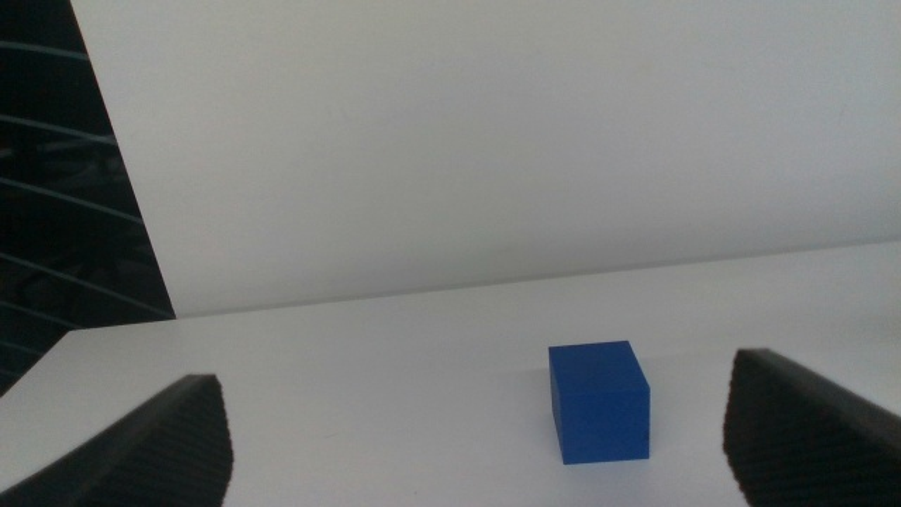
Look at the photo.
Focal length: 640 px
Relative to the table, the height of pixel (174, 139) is 160 mm.
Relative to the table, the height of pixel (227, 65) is 218 mm.
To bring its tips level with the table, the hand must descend 196 mm.
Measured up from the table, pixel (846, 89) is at 134 mm.
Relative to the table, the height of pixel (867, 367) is 0 mm.
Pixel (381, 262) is 15 mm above the table.
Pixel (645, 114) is 133 mm above the table.
